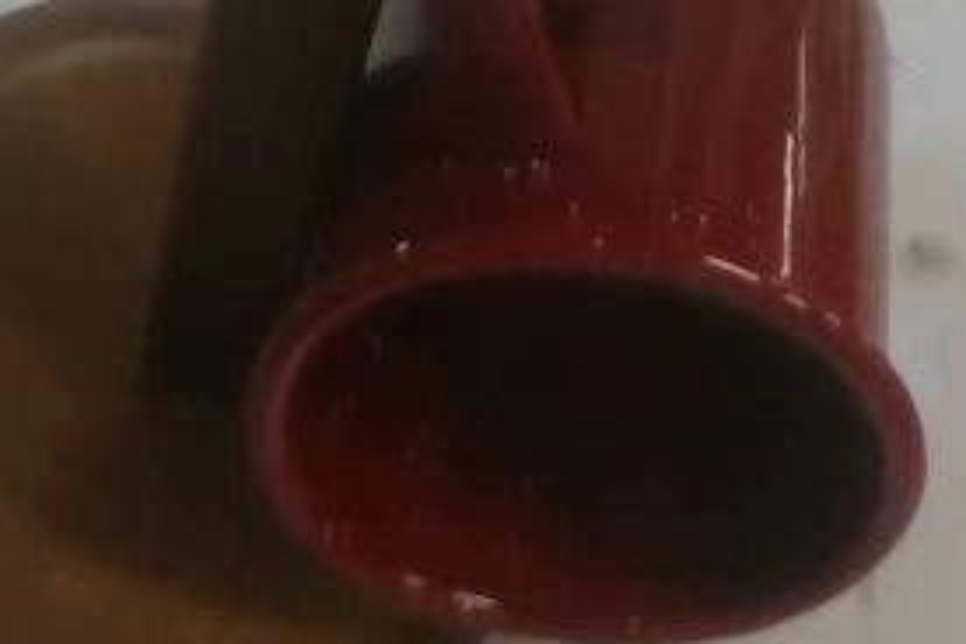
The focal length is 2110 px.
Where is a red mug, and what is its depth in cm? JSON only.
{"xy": [582, 393], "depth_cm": 36.4}
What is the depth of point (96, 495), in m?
0.367
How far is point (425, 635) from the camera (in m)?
0.375
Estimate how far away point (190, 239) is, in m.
0.329
